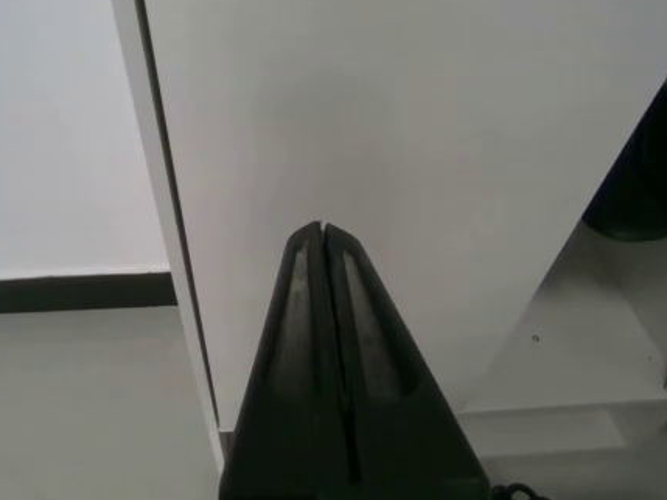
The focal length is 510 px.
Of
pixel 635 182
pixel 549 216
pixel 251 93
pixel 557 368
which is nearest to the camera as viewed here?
pixel 251 93

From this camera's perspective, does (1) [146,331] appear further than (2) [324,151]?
Yes

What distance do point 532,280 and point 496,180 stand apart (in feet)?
0.332

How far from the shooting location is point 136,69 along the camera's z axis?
19.0 centimetres

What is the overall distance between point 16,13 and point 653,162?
0.547m

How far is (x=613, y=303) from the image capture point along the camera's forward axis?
615 mm

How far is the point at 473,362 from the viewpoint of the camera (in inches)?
16.46

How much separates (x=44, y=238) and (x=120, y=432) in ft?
0.837

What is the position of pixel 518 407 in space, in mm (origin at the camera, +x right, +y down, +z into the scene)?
(182, 157, 522)

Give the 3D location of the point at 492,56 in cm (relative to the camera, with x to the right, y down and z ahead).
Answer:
(6.5, -8.0, 22.0)

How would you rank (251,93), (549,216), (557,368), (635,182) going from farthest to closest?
(557,368) → (635,182) → (549,216) → (251,93)

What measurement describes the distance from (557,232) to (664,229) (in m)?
0.131

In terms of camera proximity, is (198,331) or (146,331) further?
(146,331)

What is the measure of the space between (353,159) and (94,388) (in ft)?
1.737

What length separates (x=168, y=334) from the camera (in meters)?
0.676

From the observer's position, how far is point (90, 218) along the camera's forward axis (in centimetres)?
58.6

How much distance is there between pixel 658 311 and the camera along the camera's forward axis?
57.5cm

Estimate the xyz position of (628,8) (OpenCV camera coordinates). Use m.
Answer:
(0.117, -0.096, 0.217)

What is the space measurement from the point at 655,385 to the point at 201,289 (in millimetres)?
493

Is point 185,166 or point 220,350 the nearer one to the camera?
point 185,166

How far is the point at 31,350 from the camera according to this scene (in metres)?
0.639

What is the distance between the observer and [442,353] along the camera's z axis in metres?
0.399

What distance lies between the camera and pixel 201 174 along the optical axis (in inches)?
9.14
